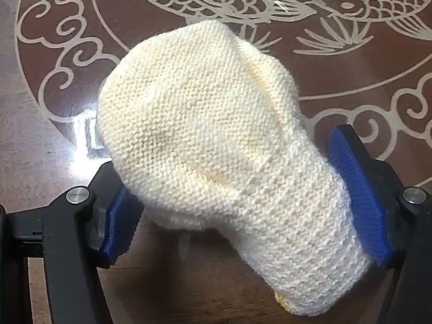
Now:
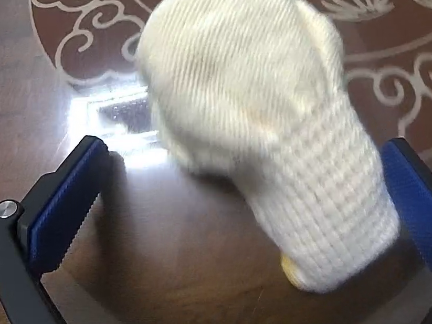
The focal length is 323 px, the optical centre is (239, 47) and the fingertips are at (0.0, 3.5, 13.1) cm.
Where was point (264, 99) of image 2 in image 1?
[218, 159]
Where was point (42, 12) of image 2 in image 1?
[27, 48]
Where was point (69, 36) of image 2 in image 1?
[51, 73]
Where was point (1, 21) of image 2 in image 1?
out of view
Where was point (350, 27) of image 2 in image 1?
[325, 61]
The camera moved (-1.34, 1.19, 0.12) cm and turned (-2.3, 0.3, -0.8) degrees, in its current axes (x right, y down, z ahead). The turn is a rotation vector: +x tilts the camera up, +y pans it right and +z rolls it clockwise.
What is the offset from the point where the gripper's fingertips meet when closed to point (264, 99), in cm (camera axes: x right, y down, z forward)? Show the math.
Match in image 1: (218, 159)
Lens distortion: small
With the camera's turn undone = (218, 159) rotated by (2.3, -0.3, 0.8) degrees = (215, 144)
Disparity in x = 215 − 264 = -49 px
Pixels from centre = 215 − 239 = -24 px
Depth = (focal length × move right − pixels from centre × move ahead) / disparity = (323 × (-1.34) − (-24) × 0.12) / (-49) = (-432.82 − (-2.88)) / (-49) = -429.94 / (-49) = 8.8 cm
Right of the camera = (x − centre x) × depth / focal length = (264 − 239) × 8.8 / 323 = 0.7 cm
Down from the camera = (y − centre y) × depth / focal length = (99 − 47) × 8.8 / 323 = 1.4 cm
Offset = (right, down, depth) − fingertips = (0.7, 1.4, 8.8) − (0.0, 3.5, 13.1) = (0.7, -2.1, -4.3) cm
Between the fingers? no
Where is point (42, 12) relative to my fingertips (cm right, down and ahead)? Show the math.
Match in image 1: (27, 48)
Lens distortion: too large to triangulate
Depth by eye ≈ 15.7 cm
Right of the camera ≈ -11.1 cm
Down from the camera ≈ -2.0 cm
Offset = (right, down, depth) − fingertips = (-11.1, -2.0, 15.7) − (0.0, 3.5, 13.1) = (-11.1, -5.5, 2.6) cm
Between the fingers? no
